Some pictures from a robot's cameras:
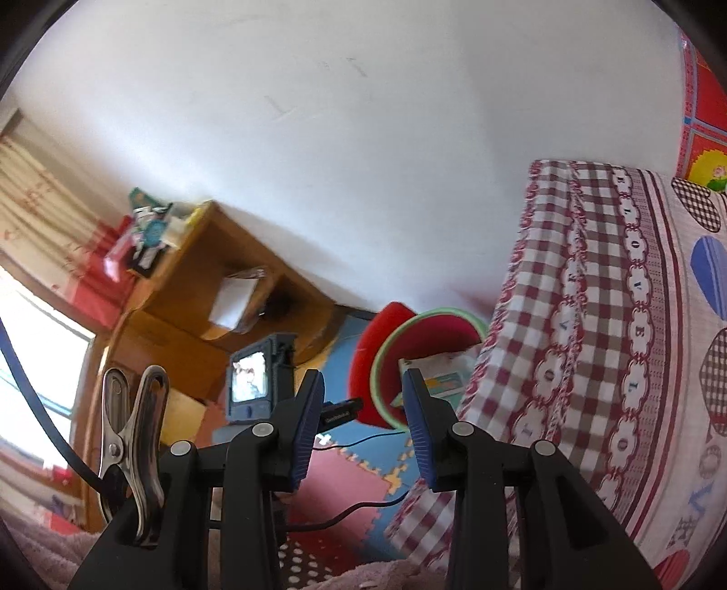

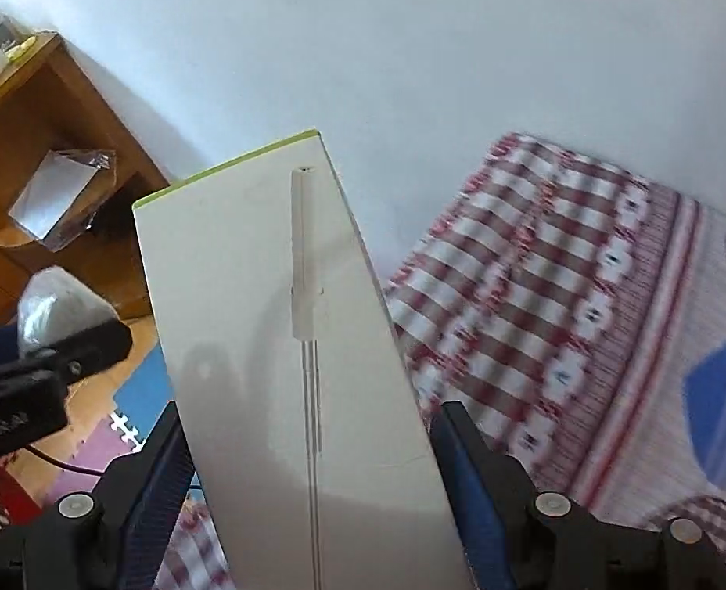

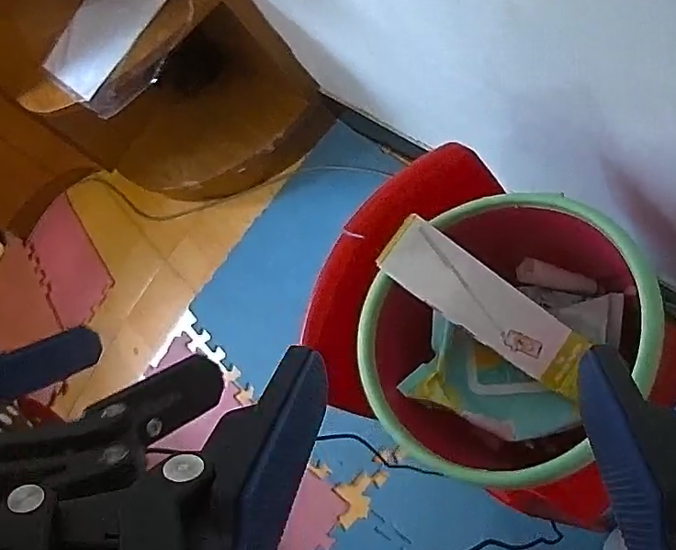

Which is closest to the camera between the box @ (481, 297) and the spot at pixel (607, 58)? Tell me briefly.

The spot at pixel (607, 58), by the look of it.

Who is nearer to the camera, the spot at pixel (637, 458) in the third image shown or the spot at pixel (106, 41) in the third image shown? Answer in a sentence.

I'd say the spot at pixel (637, 458) in the third image shown.

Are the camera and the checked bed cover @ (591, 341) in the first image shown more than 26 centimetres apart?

nope

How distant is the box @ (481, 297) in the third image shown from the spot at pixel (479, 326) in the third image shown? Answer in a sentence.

The distance is about 2.4 centimetres.

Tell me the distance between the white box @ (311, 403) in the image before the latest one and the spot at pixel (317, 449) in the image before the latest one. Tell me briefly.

Roughly 1.0 centimetres.

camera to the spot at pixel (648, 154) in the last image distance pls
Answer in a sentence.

The spot at pixel (648, 154) in the last image sits about 44.9 centimetres away.

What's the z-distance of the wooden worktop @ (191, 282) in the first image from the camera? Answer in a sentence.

It's roughly 105.2 centimetres from the lens.

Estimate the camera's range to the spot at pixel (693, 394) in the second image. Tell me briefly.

Depth: 20.7 centimetres.

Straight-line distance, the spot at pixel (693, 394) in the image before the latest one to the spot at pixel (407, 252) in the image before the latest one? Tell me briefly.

roughly 43.6 centimetres

